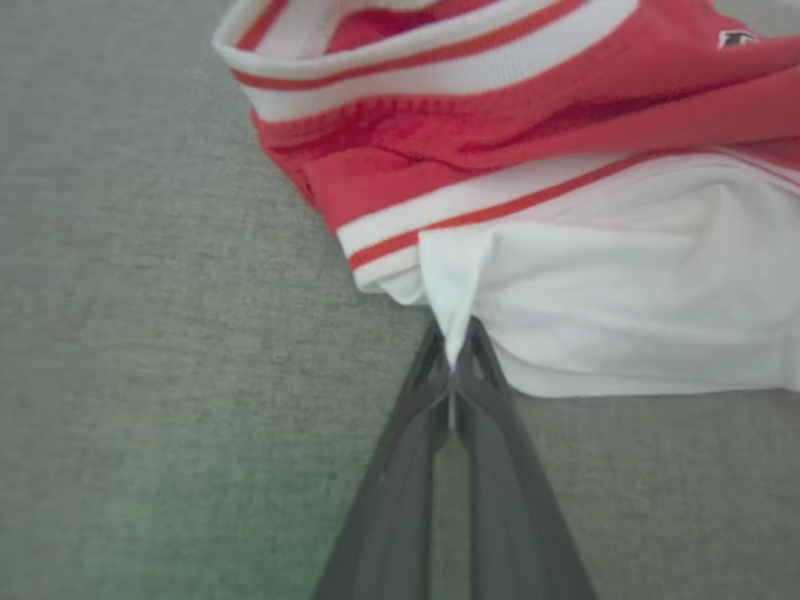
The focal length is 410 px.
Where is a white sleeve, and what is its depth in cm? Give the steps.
Position in the image: (647, 307)
Edges: (633, 175), (638, 395)
Size in pixels = sqrt((638 - 633)**2 + (395 - 175)**2) = 220 px
Real size ~ 6.1 cm
Distance = focal length * real size / size in pixels = 410 * 6.1 / 220 = 11.4 cm
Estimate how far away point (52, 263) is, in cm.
9.9
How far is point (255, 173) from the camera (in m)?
0.116
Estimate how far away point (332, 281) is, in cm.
10.7
